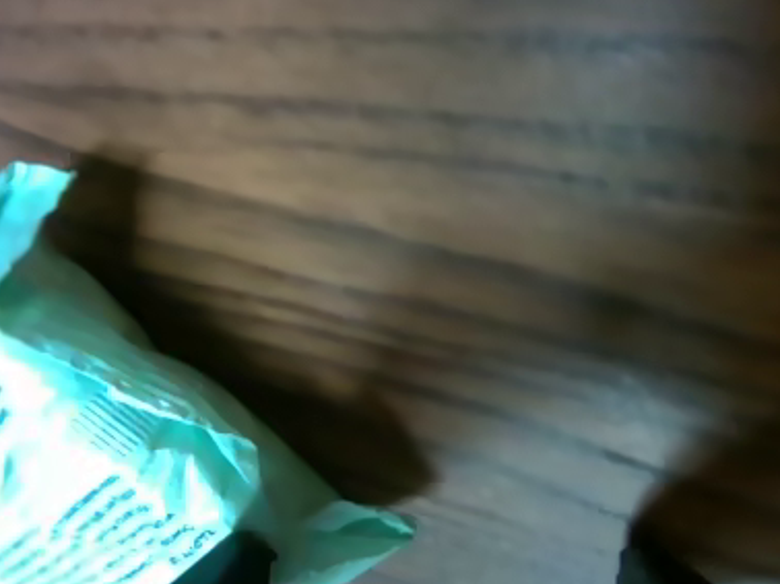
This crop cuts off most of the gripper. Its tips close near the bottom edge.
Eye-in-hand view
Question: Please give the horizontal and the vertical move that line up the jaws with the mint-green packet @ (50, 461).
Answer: left: 5.6 centimeters, up: 1.6 centimeters

